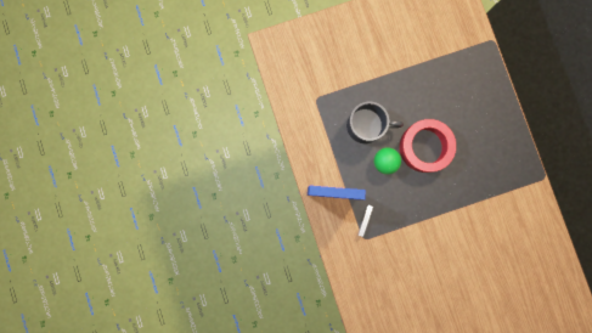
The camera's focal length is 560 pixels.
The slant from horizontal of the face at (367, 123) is 0 degrees.
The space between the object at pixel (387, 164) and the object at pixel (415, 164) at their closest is 0.3 inches.
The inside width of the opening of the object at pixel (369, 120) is 2.8 inches.
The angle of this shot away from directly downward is 3 degrees.
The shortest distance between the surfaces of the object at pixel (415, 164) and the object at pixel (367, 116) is 0.5 inches.
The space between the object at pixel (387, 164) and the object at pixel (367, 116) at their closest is 0.9 inches.
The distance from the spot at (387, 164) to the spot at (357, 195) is 5.1 inches.
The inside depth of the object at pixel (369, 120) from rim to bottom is 2.9 inches.
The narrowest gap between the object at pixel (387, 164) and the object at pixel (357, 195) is 2.3 inches.
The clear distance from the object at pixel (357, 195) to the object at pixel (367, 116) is 4.0 inches.
